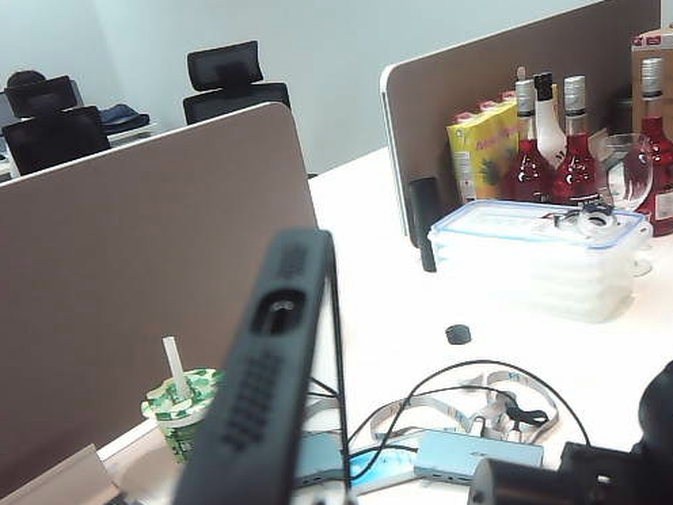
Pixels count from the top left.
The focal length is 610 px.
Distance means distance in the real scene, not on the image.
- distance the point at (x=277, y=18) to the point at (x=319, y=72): 35.5 centimetres
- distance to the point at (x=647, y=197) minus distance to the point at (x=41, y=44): -335.6 centimetres
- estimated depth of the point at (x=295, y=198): 90.3 centimetres
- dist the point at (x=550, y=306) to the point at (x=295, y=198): 39.4 centimetres
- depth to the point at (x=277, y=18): 306.6 centimetres
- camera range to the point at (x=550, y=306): 84.8 centimetres
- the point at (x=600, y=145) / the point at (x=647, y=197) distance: 17.5 centimetres
